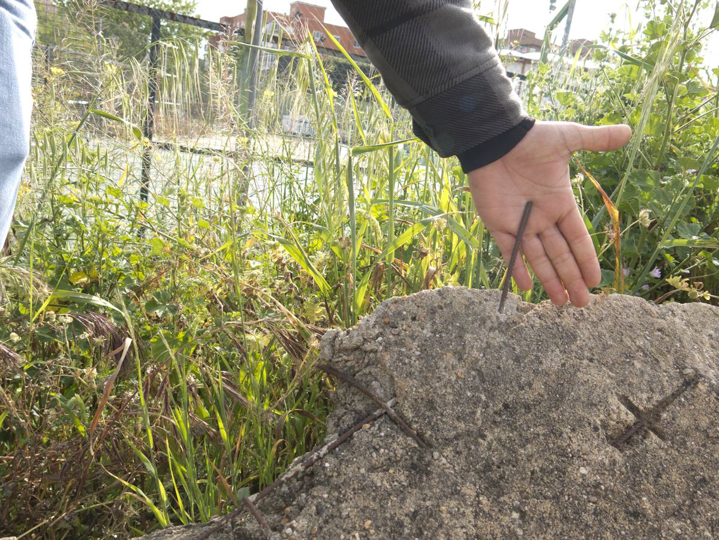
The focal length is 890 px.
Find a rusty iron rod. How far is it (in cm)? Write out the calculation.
Pixel: (515, 255)
Edge pixels: (499, 311), (529, 200)
Apparent size = sqrt((529 - 499)^2 + (311 - 200)^2) = 115 px
Physical size: about 11.8 cm
Depth = focal length * physical size / apparent size = 890 * 11.8 / 115 = 91.3 cm
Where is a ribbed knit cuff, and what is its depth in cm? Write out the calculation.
Pixel: (495, 147)
Edge pixels: (462, 167), (534, 120)
Apparent size = sqrt((534 - 462)^2 + (167 - 120)^2) = 86 px
Physical size: about 8.6 cm
Depth = focal length * physical size / apparent size = 890 * 8.6 / 86 = 89.0 cm
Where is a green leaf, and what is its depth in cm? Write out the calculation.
Pixel: (361, 75)
Edge pixels: (322, 25), (391, 119)
Apparent size = sqrt((391 - 322)^2 + (119 - 25)^2) = 117 px
Physical size: about 13.8 cm
Depth = focal length * physical size / apparent size = 890 * 13.8 / 117 = 105.0 cm
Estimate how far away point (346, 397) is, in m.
0.887
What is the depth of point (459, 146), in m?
0.892
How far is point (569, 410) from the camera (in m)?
0.856
